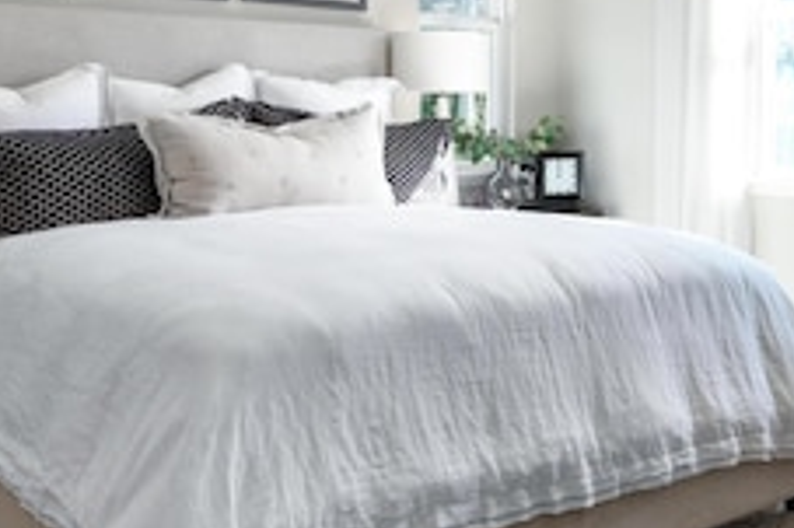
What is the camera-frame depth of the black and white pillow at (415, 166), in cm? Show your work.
Edges: (420, 119), (420, 202)
Actual size parallel to the image plane ≈ 29.7 cm
Size in pixels = 202 - 119 = 83 px
Focal length ≈ 1140 px
Distance = focal length · actual size / size in pixels = 1140 · 29.7 / 83 = 407.9 cm
